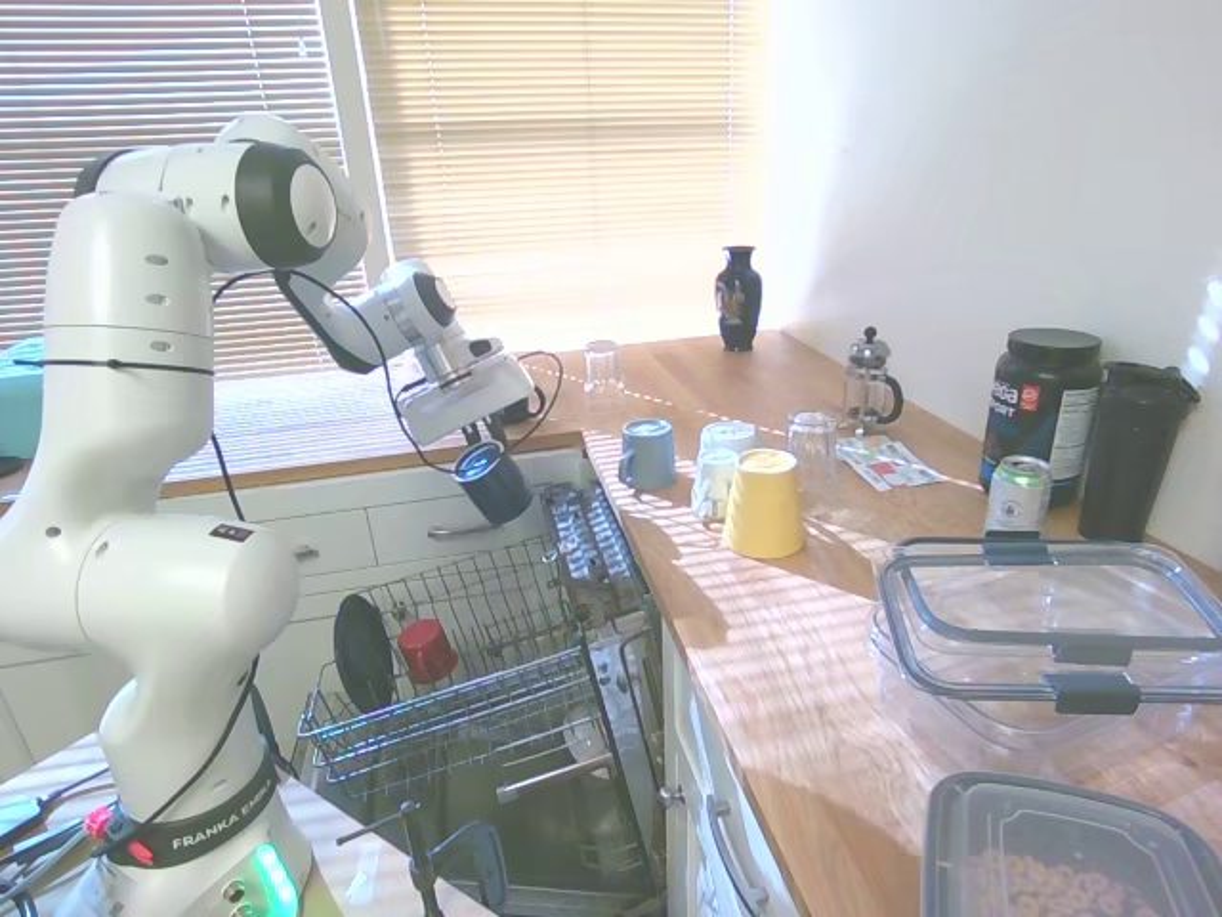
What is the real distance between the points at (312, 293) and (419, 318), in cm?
16.6
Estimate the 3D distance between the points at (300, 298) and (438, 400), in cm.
29.4
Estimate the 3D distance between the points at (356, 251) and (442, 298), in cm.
21.1
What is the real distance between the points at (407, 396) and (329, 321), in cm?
22.1
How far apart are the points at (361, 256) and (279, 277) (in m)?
0.10
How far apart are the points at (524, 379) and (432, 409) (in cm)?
14.9
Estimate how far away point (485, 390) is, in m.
1.12
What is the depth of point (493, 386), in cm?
111.5
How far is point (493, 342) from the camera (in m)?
1.09
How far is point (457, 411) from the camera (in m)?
1.12
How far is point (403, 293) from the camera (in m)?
0.99
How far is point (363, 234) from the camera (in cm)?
80.2
